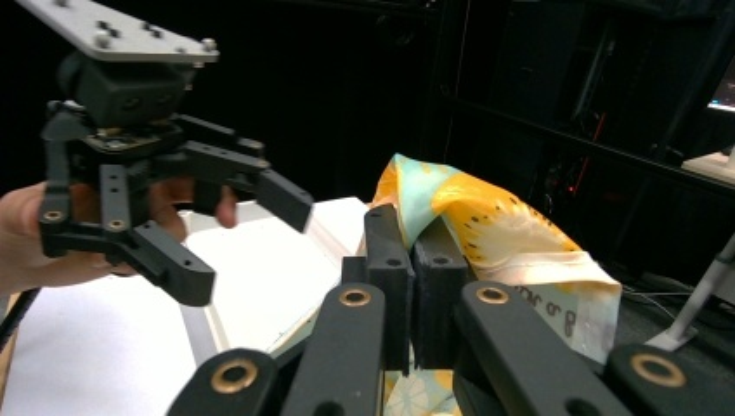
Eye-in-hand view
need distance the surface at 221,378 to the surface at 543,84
1584 mm
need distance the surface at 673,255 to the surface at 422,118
1332 mm
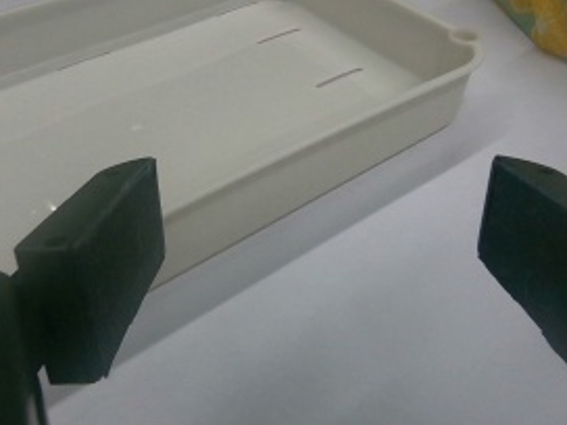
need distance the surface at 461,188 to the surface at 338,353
101 mm
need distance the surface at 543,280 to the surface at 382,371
87 mm
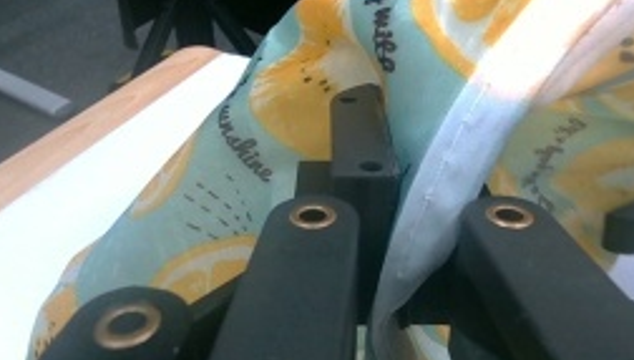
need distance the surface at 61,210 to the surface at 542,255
379 mm
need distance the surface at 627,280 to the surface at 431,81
307 mm
